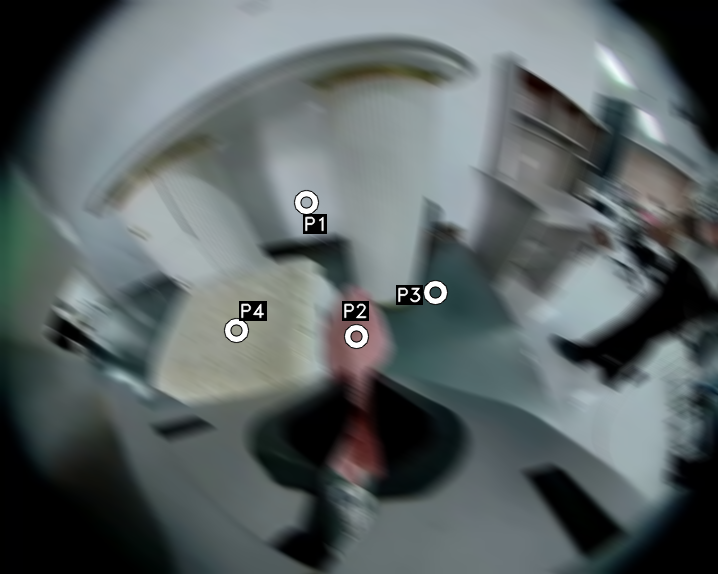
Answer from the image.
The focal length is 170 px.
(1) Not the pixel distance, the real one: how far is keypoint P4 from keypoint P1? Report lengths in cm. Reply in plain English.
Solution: The distance of keypoint P4 from keypoint P1 is about 77.8 cm.
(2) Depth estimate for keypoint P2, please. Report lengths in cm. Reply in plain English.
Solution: Along the camera's viewing axis, keypoint P2 is 11.0 cm out.
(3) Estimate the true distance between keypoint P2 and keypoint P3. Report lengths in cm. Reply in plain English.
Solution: A straight line from keypoint P2 to keypoint P3 would be 71.1 cm long.
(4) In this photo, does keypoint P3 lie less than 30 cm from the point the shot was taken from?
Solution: no
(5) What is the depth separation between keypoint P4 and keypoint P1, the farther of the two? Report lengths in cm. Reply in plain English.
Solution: Keypoint P1 is farther from the camera than keypoint P4 by 58.7 cm.
